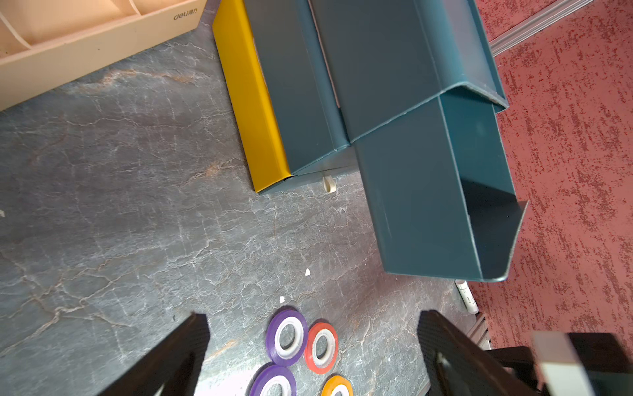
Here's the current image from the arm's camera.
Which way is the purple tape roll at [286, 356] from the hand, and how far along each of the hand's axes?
left 3.0 cm / down 17.7 cm / forward 8.5 cm
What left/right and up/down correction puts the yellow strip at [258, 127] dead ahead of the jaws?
left 5.8 cm / up 4.4 cm
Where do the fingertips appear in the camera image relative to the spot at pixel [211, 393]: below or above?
above
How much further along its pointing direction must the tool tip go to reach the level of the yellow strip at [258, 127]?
~17.6 cm
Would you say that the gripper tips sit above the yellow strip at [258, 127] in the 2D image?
no
